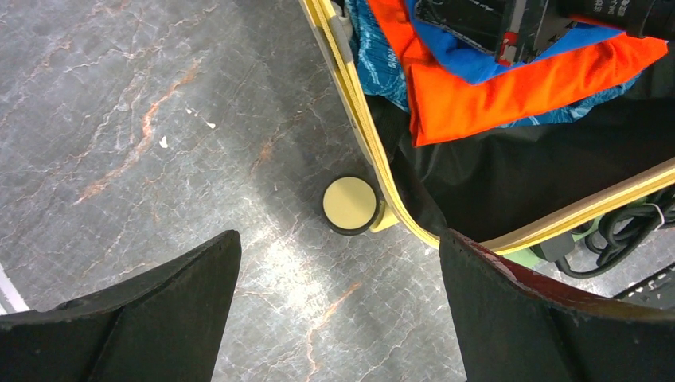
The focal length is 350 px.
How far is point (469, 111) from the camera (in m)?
0.285
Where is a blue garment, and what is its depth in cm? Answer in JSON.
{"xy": [467, 63], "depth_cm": 25.7}
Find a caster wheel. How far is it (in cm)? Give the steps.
Position in the image: (350, 196)
Edges: (329, 185), (370, 225)
Size in the image = √((370 − 329)² + (225 − 185)²) = 57 px
True size ≈ 5.0 cm
Distance = focal length × true size / size in the image = 350 × 5.0 / 57 = 30.7 cm
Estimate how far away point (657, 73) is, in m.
0.368
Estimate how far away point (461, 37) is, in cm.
22.8
